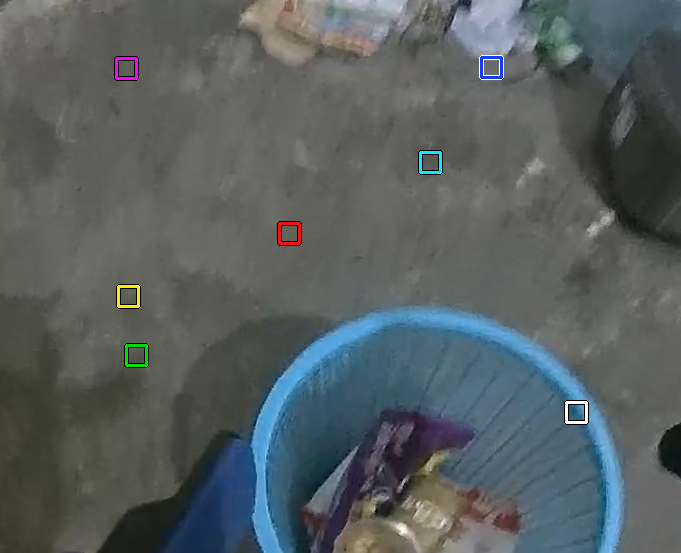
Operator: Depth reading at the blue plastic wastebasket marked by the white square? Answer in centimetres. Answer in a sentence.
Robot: The blue plastic wastebasket marked by the white square appears at a camera distance of 45.7 cm.
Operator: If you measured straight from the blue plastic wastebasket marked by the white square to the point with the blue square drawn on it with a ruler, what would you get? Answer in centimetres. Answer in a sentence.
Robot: The estimated distance from the point with the blue square drawn on it to the blue plastic wastebasket marked by the white square is 71.0 cm.
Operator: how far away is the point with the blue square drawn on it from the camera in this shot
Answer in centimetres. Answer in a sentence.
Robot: The point with the blue square drawn on it lies at roughly 100.5 cm from the camera.
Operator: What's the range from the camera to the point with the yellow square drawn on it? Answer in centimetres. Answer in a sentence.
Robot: The estimated depth of the point with the yellow square drawn on it from the camera is 69.9 cm.
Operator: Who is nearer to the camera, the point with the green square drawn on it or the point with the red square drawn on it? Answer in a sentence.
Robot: Of the point with the green square drawn on it and the point with the red square drawn on it, nearest the camera position is the point with the green square drawn on it.
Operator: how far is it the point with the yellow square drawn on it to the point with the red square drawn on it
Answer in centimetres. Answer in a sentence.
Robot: The vector from the point with the yellow square drawn on it to the point with the red square drawn on it has a length of 20.4 cm.
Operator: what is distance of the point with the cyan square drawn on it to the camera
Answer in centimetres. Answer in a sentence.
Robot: The point with the cyan square drawn on it is at a depth of 86.8 cm.
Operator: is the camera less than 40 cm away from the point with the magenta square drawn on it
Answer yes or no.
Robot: no
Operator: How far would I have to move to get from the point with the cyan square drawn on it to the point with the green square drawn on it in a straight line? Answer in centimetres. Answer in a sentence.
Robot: Straight-line distance, the point with the cyan square drawn on it to the point with the green square drawn on it: 46.0 cm.
